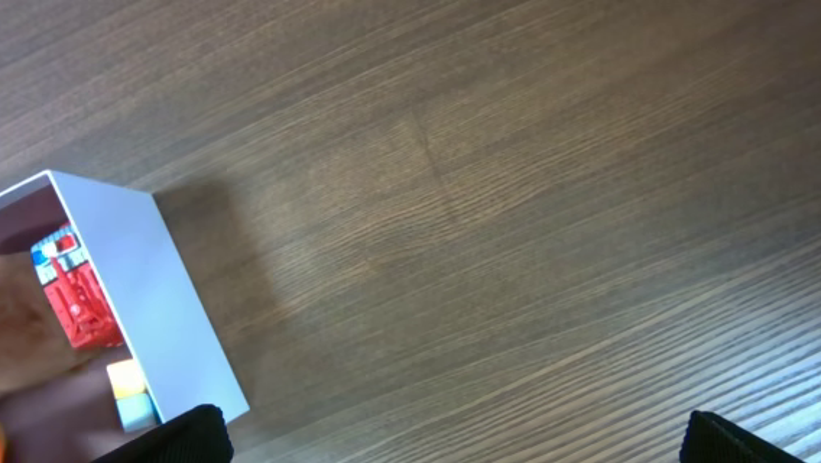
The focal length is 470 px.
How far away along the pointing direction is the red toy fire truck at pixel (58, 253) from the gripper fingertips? 0.200 m
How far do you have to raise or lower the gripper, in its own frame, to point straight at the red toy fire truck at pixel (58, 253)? 0.051 m down
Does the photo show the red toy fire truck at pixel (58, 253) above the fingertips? yes
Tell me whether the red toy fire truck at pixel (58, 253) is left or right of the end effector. left
